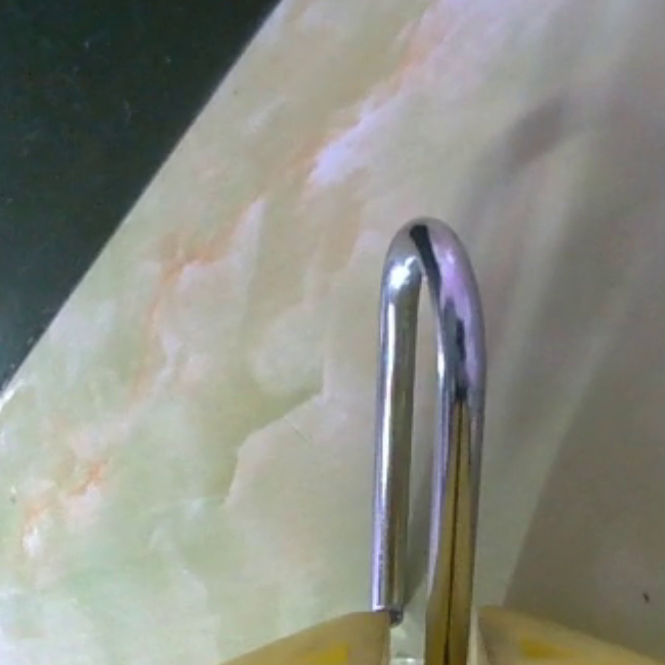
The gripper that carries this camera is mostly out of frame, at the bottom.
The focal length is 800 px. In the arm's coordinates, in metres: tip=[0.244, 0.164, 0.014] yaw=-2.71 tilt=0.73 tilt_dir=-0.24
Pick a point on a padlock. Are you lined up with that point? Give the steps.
Padlock: pixel (461, 416)
Where the gripper would land if lowered straight down: (459, 632)
Offset right in the picture ≈ 0.011 m
Offset up in the picture ≈ 0.029 m
Picture right, in the arm's axes = (cos(yaw), sin(yaw)) = (cos(-2.71), sin(-2.71)) = (-0.908, -0.418)
Picture up, in the arm's axes = (-sin(yaw), cos(yaw)) = (0.418, -0.908)
Move = offset right × picture right + offset up × picture up = 0.011 × (-0.908, -0.418) + 0.029 × (0.418, -0.908) = (0.002, -0.031) m
Target = tip + move = (0.244, 0.164) + (0.002, -0.031) = (0.246, 0.133) m
Length of the move = √(0.002² + (-0.031)²) = 0.031 m
Lined up (within 0.02 m)? 0.031 ≥ 0.02, so no
